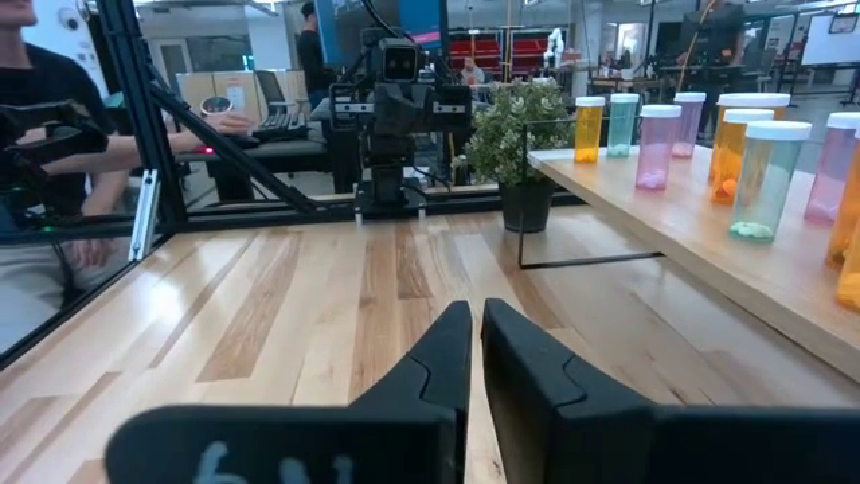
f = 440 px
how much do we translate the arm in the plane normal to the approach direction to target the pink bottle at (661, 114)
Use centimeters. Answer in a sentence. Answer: Correction is 15.5 centimeters right and 3.3 centimeters up.
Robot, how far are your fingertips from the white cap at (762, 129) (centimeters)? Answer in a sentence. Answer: The white cap at (762, 129) is 21.5 centimeters away.
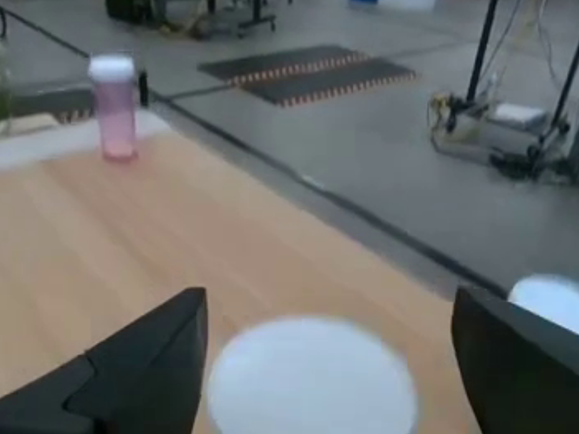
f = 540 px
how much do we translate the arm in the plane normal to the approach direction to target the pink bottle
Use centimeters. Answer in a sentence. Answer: Correction is 11.4 centimeters left and 2.6 centimeters up.
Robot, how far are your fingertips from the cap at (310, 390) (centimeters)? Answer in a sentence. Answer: The cap at (310, 390) is 1.7 centimeters away.
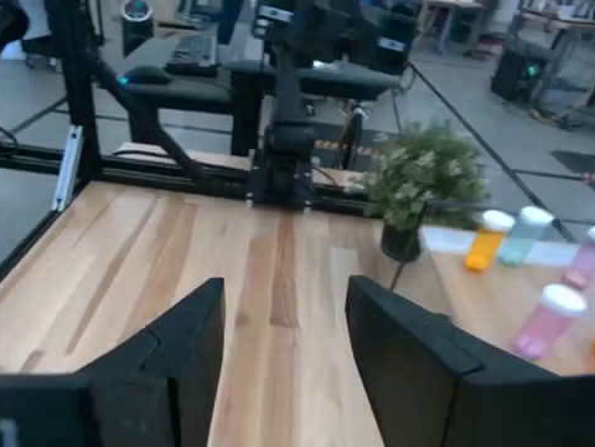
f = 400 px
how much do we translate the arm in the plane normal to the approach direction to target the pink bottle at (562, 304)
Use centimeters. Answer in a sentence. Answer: Correction is 22.0 centimeters right and 10.1 centimeters down.
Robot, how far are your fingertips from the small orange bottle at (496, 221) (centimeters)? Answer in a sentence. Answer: The small orange bottle at (496, 221) is 35.3 centimeters away.
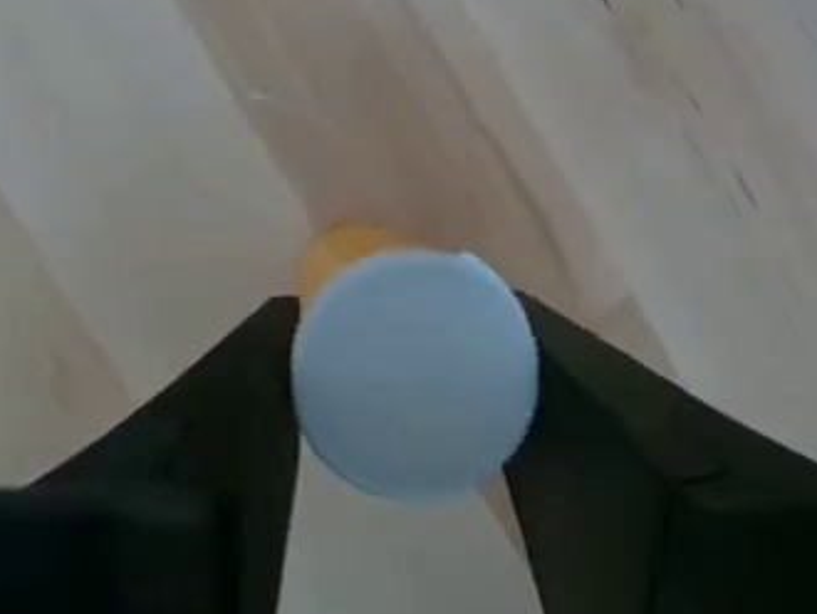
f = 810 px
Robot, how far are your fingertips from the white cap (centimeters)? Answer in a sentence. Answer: The white cap is 3.0 centimeters away.
